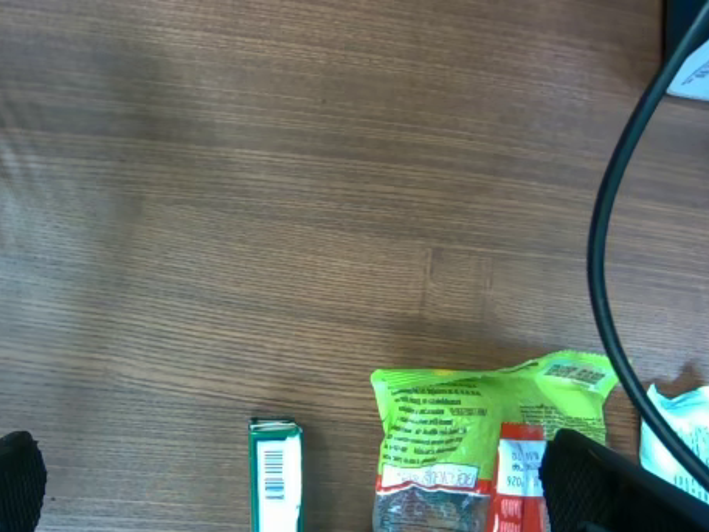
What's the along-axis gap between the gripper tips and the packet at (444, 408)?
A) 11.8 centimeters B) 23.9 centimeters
A
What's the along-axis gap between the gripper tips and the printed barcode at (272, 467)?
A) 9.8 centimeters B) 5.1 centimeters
A
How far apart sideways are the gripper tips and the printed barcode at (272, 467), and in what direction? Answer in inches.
Left by 0.4 inches
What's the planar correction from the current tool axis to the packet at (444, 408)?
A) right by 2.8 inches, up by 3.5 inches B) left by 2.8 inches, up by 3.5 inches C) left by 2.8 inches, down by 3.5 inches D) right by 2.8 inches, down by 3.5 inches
D
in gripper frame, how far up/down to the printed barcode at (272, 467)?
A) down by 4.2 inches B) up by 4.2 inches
A
